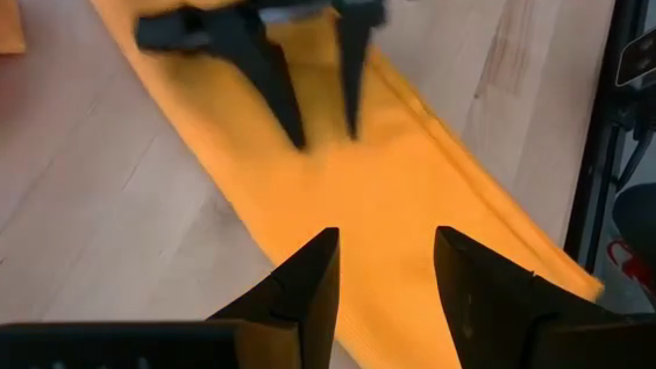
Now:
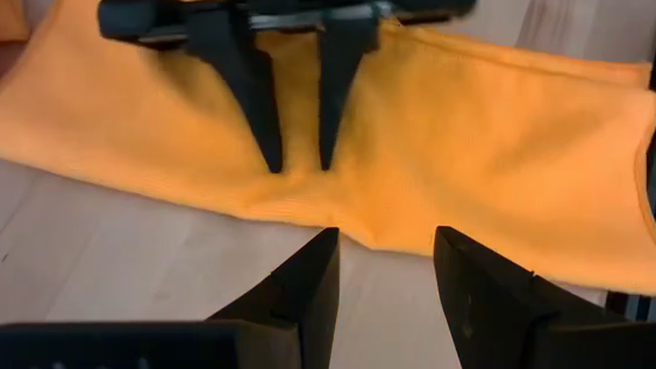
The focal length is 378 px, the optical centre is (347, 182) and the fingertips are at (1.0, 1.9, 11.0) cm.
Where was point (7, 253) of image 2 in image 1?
[4, 257]
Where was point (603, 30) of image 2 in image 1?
[554, 68]
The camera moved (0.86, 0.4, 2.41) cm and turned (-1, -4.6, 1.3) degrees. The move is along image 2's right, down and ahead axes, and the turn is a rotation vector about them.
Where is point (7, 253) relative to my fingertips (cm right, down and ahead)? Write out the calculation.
Match in image 1: (4, 257)
Lens distortion: small
Without the rotation = (4, 257) rotated by (1, 4.6, -1.3) degrees = (58, 252)
Shift in x = 58 - 7 = 51 px
Pixels from centre = 58 - 347 = -289 px
Depth = (focal length · move right - pixels from centre · move ahead) / shift = (378 · 0.86 - (-289) · 2.41) / 51 = (325.08 - (-696.49)) / 51 = 1021.57 / 51 = 20.0 cm
Right of the camera ≈ -18.3 cm
Down from the camera ≈ 3.8 cm
Offset = (right, down, depth) - fingertips = (-18.3, 3.8, 20.0) - (1.0, 1.9, 11.0) = (-19.3, 1.9, 9.0) cm
If I closed now, would that point be between the fingertips? no
